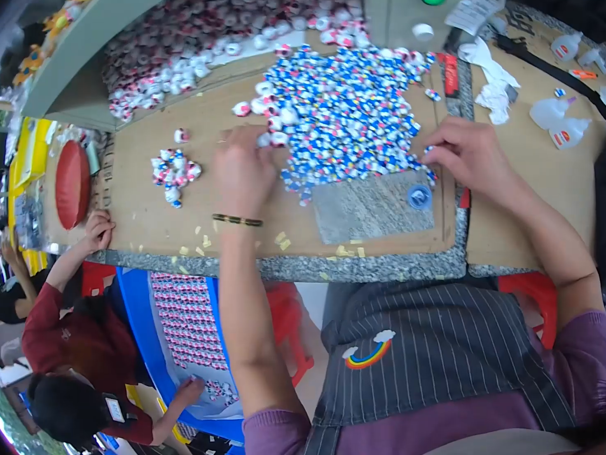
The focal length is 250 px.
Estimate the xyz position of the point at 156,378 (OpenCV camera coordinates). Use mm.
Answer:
(-553, 541, 691)

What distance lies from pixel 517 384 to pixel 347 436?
15.8 centimetres

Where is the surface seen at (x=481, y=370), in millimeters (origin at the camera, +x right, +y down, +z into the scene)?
(152, 128, 155)

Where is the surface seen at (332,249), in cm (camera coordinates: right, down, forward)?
(4.0, 3.0, 33.9)

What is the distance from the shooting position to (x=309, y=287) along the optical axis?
20.68 inches

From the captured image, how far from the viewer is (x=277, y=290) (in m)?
1.06

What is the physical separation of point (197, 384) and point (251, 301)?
0.77 metres

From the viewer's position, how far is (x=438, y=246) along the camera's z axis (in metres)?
0.30

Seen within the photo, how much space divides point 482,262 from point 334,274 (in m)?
0.22

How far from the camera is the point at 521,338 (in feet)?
0.53

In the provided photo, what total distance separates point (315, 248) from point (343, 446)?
24.8cm

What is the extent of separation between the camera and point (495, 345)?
0.17 meters

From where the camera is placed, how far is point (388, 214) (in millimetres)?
298

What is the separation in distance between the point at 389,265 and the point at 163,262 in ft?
1.33

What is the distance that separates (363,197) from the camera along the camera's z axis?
30.7 centimetres

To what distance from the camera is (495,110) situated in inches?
10.10

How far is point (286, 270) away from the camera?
1.222 feet

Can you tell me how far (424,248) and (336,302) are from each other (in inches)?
8.31
